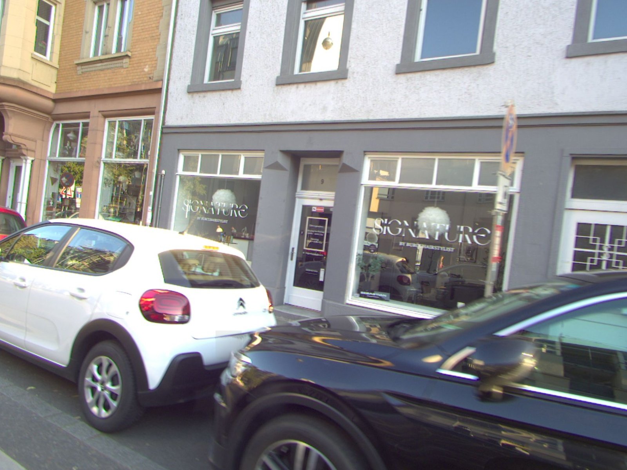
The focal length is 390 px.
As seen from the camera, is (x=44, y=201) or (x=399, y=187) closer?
(x=399, y=187)

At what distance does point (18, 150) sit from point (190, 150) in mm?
6184

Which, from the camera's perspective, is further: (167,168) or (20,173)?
(20,173)

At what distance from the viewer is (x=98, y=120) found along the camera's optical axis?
10.0 m

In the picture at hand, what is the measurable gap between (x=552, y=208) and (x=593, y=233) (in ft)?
1.90

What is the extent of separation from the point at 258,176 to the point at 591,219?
5463 mm

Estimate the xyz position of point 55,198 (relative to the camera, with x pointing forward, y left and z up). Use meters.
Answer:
(11.30, 7.68, 1.03)

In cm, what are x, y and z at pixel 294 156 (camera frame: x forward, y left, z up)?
(755, 38, 146)

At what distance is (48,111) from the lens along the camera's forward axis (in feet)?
35.5

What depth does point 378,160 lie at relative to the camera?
664 cm

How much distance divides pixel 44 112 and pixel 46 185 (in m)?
1.99

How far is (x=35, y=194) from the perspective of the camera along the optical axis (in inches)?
433

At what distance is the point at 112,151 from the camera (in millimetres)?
9883

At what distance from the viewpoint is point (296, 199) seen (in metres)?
7.72

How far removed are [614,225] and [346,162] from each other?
3.88 meters

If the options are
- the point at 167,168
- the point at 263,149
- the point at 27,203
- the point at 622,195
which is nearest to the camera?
the point at 622,195

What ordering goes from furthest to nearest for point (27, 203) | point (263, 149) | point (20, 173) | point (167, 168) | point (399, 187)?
point (20, 173) → point (27, 203) → point (167, 168) → point (263, 149) → point (399, 187)

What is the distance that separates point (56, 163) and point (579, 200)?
509 inches

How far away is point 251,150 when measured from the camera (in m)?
7.71

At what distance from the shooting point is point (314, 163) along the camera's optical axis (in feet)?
25.1

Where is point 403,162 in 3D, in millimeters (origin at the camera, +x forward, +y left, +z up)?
(6489, -1479, 1154)

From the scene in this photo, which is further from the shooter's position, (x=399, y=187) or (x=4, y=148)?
(x=4, y=148)

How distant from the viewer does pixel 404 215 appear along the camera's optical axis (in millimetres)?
11615
